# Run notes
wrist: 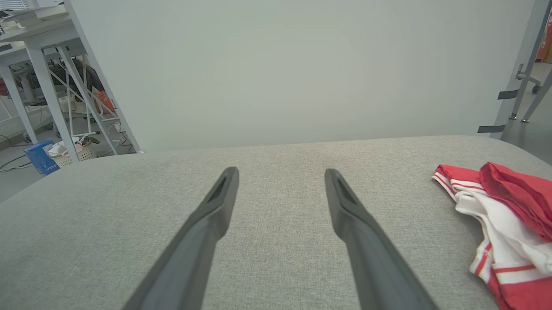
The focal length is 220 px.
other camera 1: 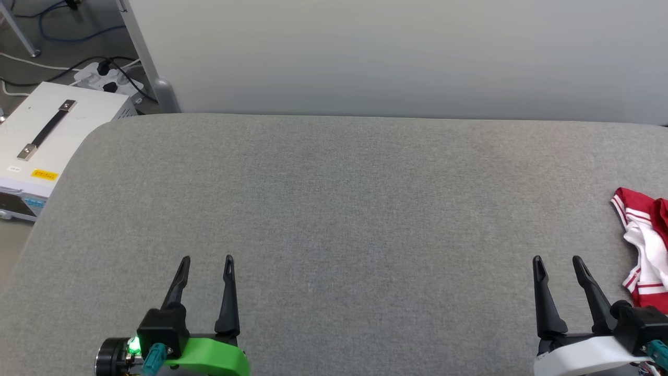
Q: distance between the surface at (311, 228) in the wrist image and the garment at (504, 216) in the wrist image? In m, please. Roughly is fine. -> 0.19
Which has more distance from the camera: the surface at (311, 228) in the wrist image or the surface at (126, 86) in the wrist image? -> surface at (126, 86) in the wrist image
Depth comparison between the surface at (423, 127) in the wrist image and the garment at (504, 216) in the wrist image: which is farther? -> surface at (423, 127) in the wrist image
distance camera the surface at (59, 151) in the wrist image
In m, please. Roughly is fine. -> 1.31
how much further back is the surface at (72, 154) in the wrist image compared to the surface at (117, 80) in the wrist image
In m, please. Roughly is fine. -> 0.40
